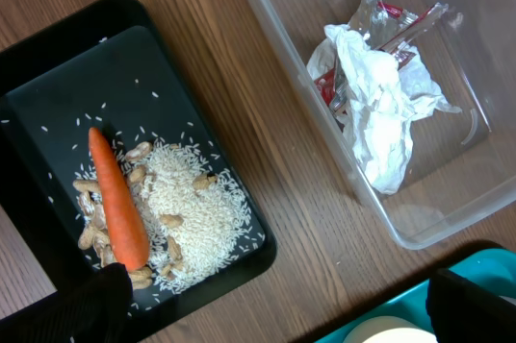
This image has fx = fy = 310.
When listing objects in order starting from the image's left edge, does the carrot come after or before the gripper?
Before

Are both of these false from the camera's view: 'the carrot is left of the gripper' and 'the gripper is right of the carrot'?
No

